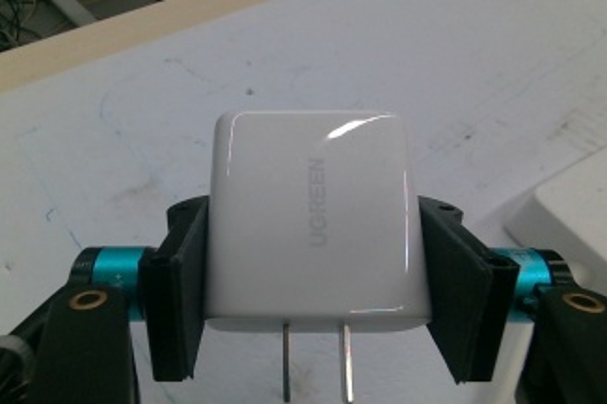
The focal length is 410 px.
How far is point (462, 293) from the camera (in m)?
0.08
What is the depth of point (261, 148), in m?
0.10
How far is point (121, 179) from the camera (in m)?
0.23
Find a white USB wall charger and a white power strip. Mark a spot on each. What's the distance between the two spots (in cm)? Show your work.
White USB wall charger: at (315, 254), depth ≈ 9.2 cm
White power strip: at (593, 216), depth ≈ 19.6 cm
Difference in the image plane ≈ 14.7 cm
Depth difference = 19.6 - 9.2 = 10.4 cm
Distance = √(difference in the image plane² + depth difference²) = √(14.7² + 10.4²) = 18.0 cm
